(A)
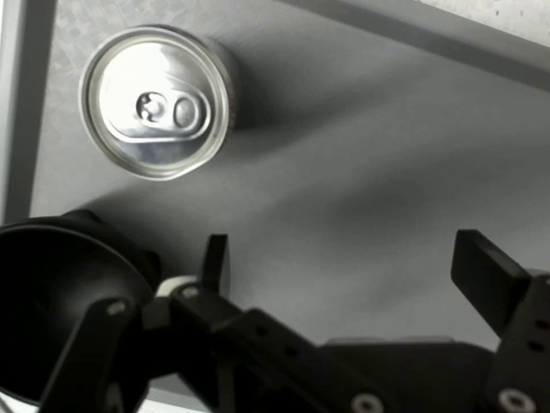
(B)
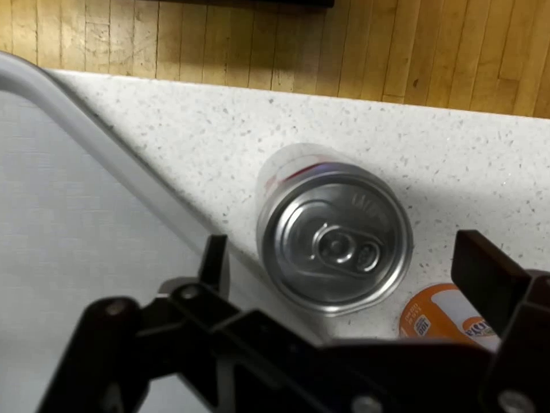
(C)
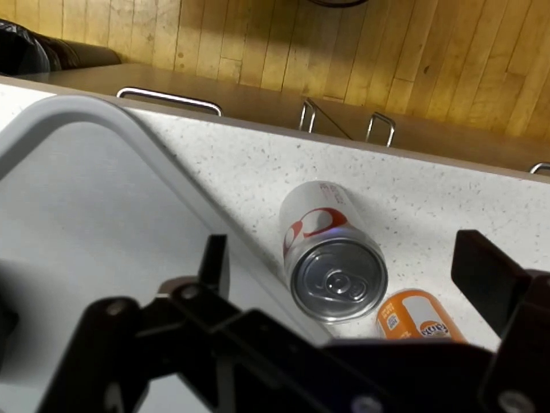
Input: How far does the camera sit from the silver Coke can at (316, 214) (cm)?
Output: 25.8 cm
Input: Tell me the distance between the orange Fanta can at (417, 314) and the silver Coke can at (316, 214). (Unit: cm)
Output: 13.0 cm
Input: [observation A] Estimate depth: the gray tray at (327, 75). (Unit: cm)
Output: 25.0 cm
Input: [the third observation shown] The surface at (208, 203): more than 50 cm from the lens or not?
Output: No
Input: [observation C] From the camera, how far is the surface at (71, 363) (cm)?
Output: 8.6 cm
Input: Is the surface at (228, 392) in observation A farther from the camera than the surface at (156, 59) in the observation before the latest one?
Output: No
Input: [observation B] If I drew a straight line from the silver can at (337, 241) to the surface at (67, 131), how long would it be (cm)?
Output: 16.6 cm
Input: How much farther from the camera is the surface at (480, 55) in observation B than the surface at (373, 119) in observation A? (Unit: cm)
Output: 84.7 cm
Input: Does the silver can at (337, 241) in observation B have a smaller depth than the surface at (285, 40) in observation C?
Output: Yes
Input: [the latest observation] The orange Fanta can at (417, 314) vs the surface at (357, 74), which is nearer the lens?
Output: The orange Fanta can at (417, 314)
